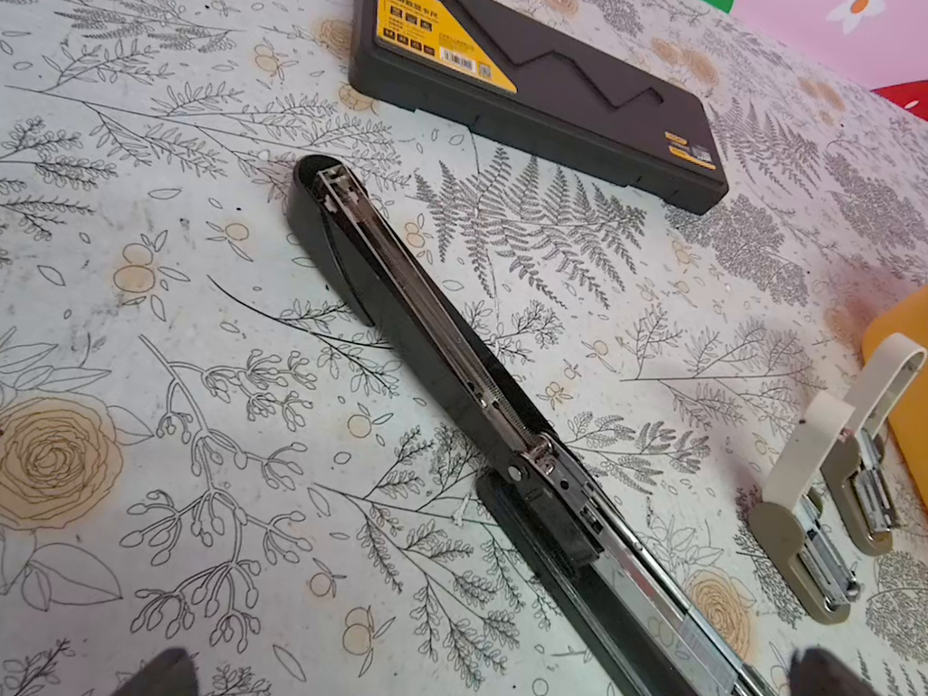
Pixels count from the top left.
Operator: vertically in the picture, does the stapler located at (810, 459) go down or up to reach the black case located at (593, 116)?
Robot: Up.
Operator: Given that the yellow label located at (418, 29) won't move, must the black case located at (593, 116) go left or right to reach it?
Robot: Left.
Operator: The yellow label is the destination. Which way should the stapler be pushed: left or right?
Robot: Left.
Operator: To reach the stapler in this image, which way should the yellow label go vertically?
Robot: Down.
